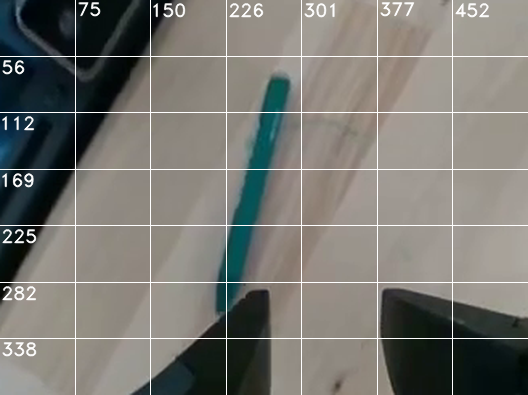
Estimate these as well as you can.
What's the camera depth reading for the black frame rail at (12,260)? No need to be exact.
~20 cm

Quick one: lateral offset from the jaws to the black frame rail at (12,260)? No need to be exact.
Left: 12 cm

